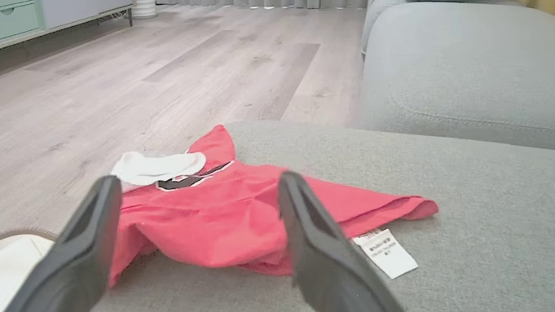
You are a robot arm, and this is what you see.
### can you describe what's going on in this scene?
a gripper is reaching toward a crumpled red piece of fabric lying on a grey sofa, with a small white cloth item on top of it and a white printed tag beside it. behind the sofa there's a light wood-look floor, with part of a cabinet at the upper left.

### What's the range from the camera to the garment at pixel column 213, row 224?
About 0.293 meters.

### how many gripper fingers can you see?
there are two gripper fingers in view.

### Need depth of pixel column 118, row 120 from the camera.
It's roughly 1.398 meters from the lens.

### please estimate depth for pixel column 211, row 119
Looks like 1.444 meters.

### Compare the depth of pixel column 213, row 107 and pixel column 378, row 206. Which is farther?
I'd go with pixel column 213, row 107.

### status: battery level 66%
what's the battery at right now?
the battery is at 66%.

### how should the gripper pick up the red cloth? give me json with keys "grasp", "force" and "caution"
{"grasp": "pinch a raised fold of the fabric", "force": "gentle but firm enough that it doesn't slip", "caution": "avoid snagging the sofa fabric underneath"}

